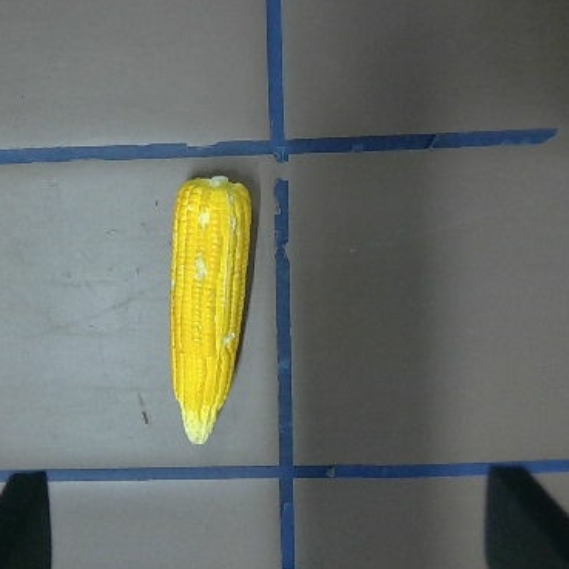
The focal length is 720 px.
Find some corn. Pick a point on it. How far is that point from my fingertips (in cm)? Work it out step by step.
Where the fingertips would meet: at (261, 486), depth ≈ 16.0 cm
Corn: at (210, 245), depth ≈ 44.5 cm
Forward = object depth - fingertip depth = 44.5 - 16.0 = 28.5 cm
Right of the fingertips ≈ -1.0 cm
Down from the fingertips ≈ -4.7 cm
Straight-line distance = sqrt(forward^2 + right^2 + down^2) = sqrt(28.5^2 + (-1.0)^2 + (-4.7)^2) = 28.9 cm
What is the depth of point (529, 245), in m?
0.49
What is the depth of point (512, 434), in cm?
50.9
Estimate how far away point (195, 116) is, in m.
0.48
